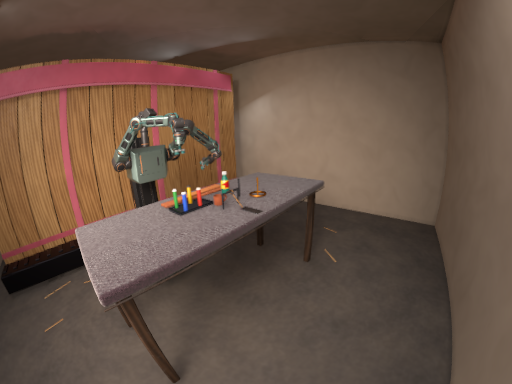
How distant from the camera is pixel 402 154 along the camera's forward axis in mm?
2399

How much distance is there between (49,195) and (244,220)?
87.79 inches

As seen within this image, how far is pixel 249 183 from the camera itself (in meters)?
1.69

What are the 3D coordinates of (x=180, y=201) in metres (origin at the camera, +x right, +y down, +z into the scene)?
(-0.468, 0.059, 1.250)

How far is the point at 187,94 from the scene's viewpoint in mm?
2749

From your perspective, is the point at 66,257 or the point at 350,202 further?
the point at 350,202

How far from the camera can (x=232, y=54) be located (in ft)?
10.12

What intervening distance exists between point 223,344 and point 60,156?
2370 mm

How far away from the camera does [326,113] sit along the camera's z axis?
9.692ft

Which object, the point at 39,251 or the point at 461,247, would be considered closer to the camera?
the point at 461,247

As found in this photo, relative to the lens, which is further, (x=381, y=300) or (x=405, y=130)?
(x=405, y=130)

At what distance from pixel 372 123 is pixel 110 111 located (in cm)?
340.8

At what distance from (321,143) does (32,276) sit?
4134mm

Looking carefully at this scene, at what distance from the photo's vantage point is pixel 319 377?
0.79 m

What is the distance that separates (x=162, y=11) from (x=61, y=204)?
2.33 m

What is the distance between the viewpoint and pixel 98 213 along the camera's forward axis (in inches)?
79.43

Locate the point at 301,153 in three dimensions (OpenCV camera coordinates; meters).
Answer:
(0.753, -0.637, 3.402)

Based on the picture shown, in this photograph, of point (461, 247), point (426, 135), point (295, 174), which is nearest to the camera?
point (461, 247)

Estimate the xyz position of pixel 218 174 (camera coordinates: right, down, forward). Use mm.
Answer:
(-628, -293, 3490)

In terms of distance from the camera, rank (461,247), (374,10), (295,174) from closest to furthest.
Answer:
(461,247)
(374,10)
(295,174)

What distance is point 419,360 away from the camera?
691 mm

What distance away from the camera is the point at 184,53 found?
278.0cm

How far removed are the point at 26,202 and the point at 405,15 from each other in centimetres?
450.3
